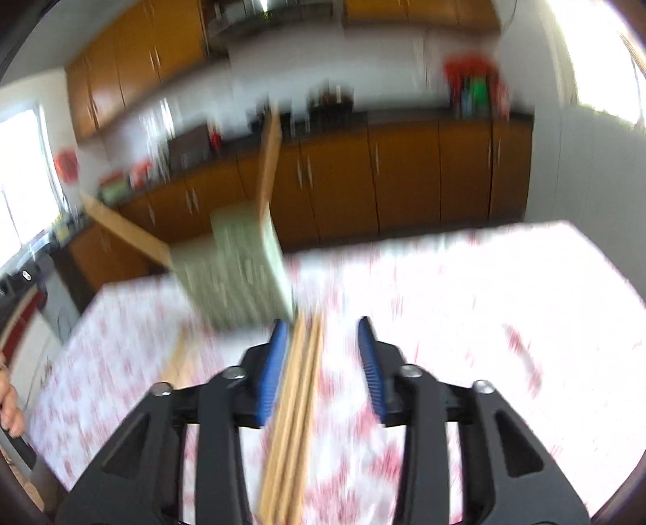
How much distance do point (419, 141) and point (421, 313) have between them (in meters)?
1.232

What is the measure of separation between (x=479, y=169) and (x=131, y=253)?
262.3 centimetres

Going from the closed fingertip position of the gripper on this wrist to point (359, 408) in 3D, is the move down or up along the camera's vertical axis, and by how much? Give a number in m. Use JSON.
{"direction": "down", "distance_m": 0.115}

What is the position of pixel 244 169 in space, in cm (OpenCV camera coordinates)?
(-45.5, -54.0, 133.8)

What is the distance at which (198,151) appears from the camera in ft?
5.598

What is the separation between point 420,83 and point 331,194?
3.904 ft

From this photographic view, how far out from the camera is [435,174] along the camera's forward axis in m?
1.307

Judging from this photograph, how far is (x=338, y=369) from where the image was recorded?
27.1 cm

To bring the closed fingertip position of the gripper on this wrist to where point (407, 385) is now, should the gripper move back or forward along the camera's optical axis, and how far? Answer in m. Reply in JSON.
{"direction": "back", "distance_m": 0.059}

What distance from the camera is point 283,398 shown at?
0.246 meters

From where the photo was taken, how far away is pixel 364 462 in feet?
0.571

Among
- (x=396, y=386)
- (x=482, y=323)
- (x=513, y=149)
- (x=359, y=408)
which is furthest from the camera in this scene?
(x=513, y=149)

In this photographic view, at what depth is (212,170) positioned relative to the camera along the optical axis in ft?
4.371

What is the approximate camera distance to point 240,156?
4.240 feet

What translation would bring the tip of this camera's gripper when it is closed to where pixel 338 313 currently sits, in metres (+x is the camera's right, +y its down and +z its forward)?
(0.021, 0.036, 0.216)

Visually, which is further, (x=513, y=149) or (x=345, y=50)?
(x=345, y=50)

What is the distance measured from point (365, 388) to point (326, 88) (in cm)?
159.4

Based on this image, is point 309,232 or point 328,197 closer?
point 328,197

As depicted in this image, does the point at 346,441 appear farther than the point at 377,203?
No

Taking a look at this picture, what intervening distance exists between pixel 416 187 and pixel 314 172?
0.604 meters

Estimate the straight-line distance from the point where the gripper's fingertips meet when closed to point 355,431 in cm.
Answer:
15.4

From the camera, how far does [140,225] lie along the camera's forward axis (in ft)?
5.109

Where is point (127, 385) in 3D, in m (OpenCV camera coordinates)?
(-0.316, 0.199, 0.273)

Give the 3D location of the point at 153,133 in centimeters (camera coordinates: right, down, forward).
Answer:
(-155.1, -118.1, 166.7)

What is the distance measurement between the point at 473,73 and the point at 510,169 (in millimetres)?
748

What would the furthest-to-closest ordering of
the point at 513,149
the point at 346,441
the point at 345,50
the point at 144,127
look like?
the point at 144,127
the point at 345,50
the point at 513,149
the point at 346,441

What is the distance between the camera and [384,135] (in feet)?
3.957
